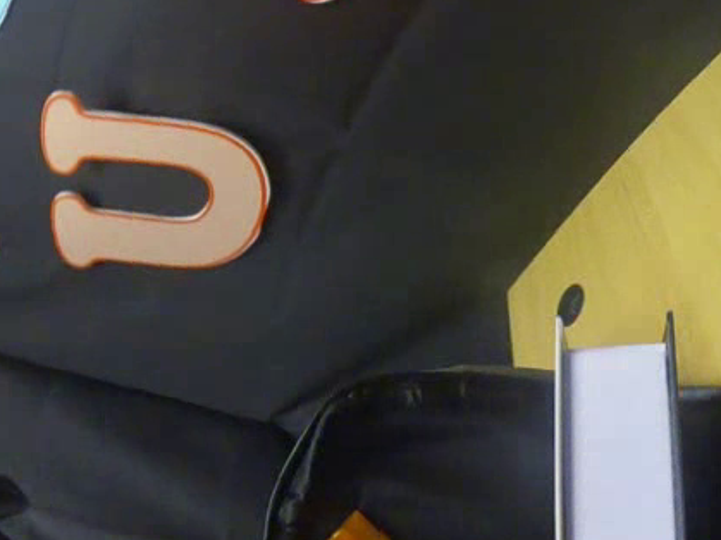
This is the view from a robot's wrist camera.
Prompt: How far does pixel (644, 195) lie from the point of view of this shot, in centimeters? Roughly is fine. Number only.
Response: 56

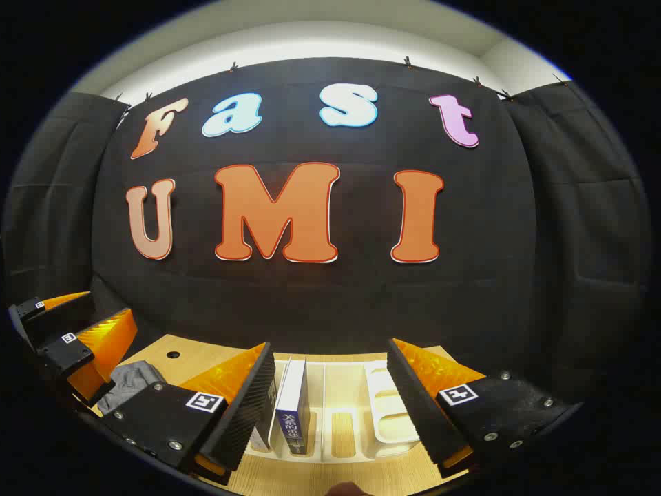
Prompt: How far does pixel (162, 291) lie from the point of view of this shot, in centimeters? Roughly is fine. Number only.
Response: 64

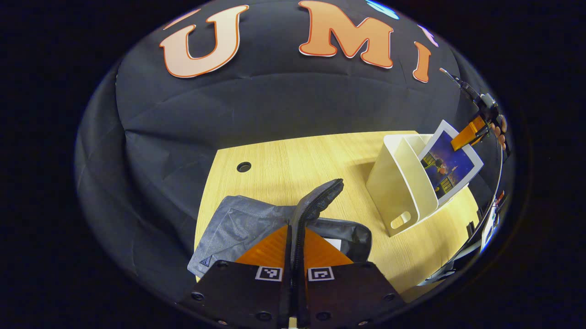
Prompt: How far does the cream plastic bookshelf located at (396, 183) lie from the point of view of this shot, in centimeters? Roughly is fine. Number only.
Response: 29

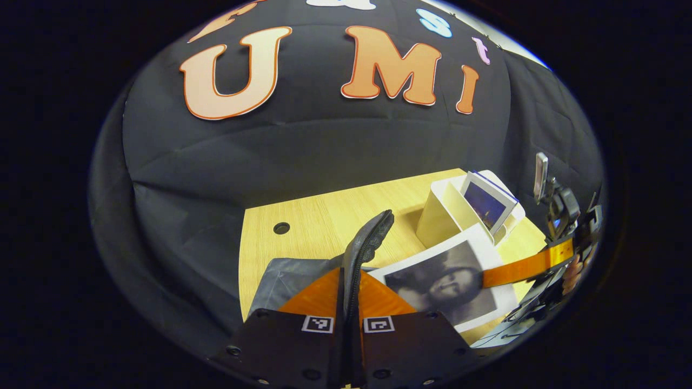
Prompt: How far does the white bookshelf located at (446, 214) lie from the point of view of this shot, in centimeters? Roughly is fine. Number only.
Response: 37

